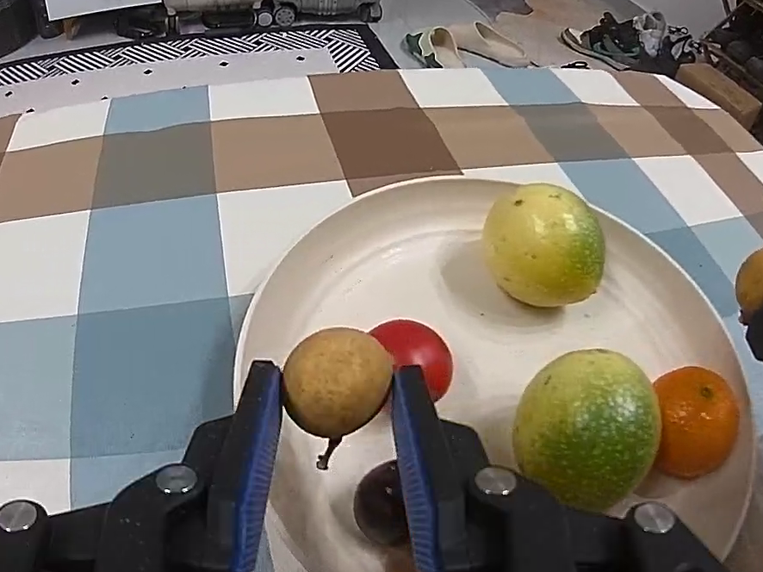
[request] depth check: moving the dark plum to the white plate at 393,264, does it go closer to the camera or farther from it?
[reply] farther
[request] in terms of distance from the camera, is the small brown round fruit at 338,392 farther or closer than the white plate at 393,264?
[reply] closer
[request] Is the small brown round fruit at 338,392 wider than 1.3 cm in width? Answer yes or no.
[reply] yes
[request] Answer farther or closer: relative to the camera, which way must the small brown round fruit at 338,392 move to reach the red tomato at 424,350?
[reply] farther
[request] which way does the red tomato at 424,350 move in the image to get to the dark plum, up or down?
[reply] down
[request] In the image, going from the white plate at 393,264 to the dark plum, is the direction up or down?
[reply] down
